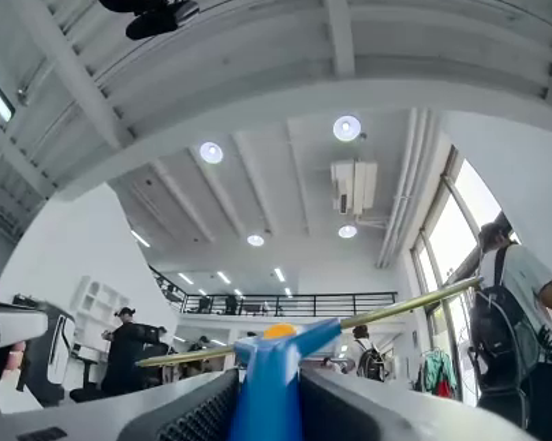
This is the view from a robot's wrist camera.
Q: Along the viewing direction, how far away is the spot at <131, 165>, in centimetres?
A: 179.9 centimetres.
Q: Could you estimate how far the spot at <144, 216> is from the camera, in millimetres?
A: 7492 millimetres.
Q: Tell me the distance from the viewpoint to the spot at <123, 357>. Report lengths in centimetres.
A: 133.6 centimetres.
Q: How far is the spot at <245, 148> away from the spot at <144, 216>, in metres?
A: 4.966 metres.
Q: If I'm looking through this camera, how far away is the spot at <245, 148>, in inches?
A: 232.6 inches.
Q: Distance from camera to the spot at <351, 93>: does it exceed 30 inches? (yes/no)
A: Yes.
